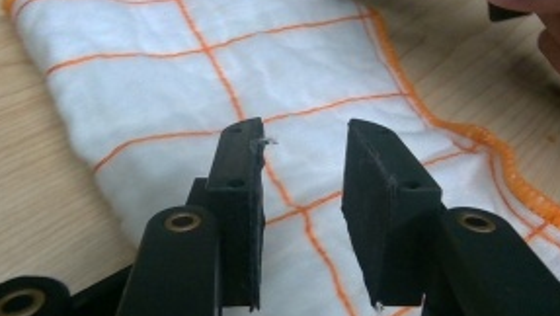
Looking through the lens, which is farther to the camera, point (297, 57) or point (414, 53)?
point (414, 53)

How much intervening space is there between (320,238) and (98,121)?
9.2cm

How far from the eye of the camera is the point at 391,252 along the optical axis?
0.263ft

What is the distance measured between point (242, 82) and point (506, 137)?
130 mm

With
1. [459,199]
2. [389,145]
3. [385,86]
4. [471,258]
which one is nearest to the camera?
[471,258]

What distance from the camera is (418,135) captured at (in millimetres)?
193

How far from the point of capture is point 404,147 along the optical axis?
92mm

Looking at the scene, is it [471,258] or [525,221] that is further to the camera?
[525,221]

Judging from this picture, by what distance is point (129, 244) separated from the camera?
0.140 meters

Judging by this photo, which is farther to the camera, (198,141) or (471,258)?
(198,141)

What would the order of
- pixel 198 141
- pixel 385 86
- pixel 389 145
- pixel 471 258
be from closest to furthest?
pixel 471 258, pixel 389 145, pixel 198 141, pixel 385 86

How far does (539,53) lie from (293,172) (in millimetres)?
179

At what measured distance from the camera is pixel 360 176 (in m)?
0.095

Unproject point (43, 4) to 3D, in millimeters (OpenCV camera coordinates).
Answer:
(-96, -62, 164)

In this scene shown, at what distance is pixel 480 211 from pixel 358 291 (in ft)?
0.276

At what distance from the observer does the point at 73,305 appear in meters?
0.062

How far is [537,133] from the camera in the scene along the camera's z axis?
21.4cm

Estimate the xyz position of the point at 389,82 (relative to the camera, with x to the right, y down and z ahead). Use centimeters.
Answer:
(5.3, -3.7, 20.7)

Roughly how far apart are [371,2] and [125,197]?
0.171 metres

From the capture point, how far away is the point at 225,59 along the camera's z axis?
18.7 centimetres

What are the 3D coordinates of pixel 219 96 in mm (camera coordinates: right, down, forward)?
(-25, -26, 176)

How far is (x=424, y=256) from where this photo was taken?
0.260 ft

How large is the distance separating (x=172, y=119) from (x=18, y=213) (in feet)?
0.200
